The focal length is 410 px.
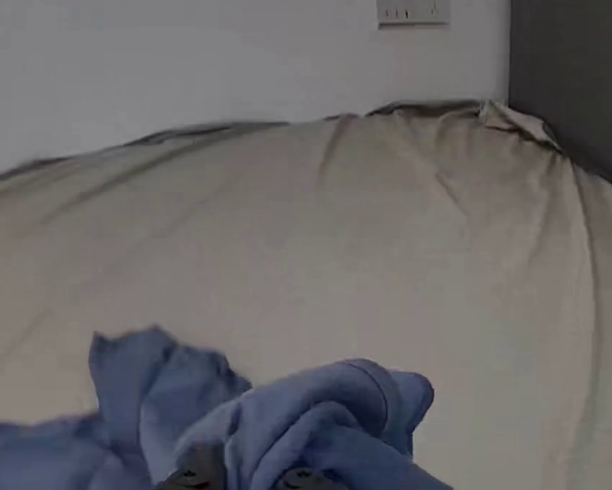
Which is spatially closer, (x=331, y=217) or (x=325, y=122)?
(x=331, y=217)

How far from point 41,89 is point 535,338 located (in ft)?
3.45

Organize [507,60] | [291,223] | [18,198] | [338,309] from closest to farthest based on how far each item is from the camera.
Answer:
[338,309] < [291,223] < [18,198] < [507,60]

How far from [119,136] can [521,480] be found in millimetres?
992

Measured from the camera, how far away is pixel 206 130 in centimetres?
92.4

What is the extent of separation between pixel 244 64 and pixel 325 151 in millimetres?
299

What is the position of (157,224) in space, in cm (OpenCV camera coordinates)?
(-21.8, -3.4, 57.9)

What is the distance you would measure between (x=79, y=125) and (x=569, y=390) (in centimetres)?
104.0

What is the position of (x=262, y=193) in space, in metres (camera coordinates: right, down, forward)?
(-0.067, -0.080, 0.635)

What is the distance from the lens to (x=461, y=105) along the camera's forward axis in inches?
37.47

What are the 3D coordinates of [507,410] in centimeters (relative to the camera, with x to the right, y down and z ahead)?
(17.2, 13.1, 30.0)

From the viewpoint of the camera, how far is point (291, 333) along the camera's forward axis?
0.39m

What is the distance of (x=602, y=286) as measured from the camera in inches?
16.17

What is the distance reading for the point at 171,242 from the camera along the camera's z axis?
53.8 cm

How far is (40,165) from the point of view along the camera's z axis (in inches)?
34.63

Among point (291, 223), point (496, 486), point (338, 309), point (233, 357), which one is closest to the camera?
point (496, 486)

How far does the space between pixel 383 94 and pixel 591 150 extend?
1.585ft

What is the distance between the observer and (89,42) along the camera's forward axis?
2.504 feet

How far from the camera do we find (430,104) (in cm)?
96.3

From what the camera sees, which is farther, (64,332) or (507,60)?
(507,60)

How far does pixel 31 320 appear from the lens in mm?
414

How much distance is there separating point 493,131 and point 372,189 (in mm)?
415

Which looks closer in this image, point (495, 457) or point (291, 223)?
point (495, 457)
